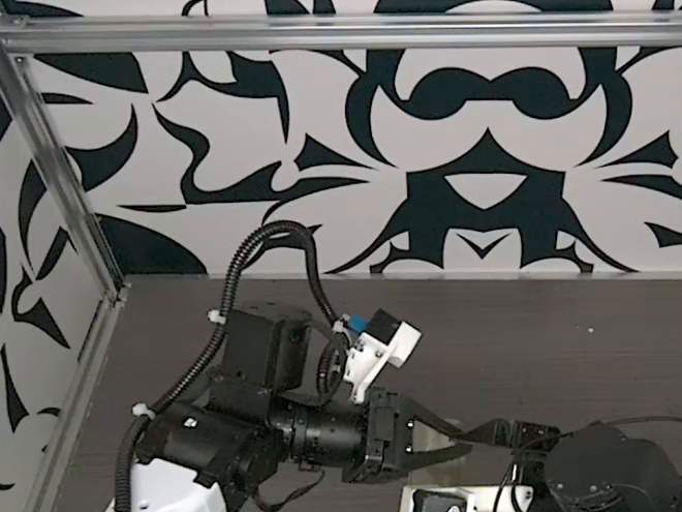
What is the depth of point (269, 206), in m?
1.180
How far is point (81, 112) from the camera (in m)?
1.040
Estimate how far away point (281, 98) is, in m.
1.043
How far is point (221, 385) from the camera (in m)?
0.597
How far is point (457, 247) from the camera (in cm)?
123.5
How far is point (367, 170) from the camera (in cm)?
112.5
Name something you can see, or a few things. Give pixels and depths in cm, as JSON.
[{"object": "aluminium frame back bar", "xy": [23, 34], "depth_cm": 94.3}]
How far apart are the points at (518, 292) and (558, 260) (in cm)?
8.5
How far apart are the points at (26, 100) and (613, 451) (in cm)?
93.3
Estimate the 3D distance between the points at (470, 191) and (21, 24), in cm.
60.7
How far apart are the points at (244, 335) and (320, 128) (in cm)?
57.8
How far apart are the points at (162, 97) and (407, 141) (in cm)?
32.9
